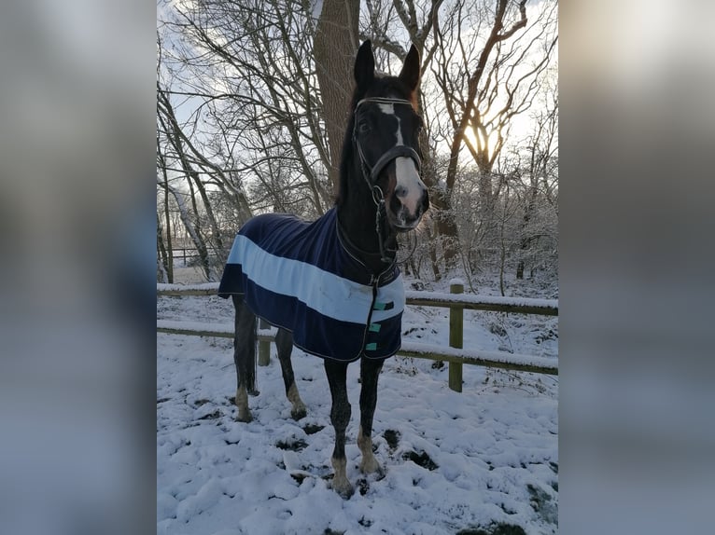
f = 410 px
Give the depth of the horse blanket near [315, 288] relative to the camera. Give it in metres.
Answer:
1.904
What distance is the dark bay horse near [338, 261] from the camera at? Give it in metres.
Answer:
1.900
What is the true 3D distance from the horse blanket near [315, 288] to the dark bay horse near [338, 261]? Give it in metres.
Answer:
0.164
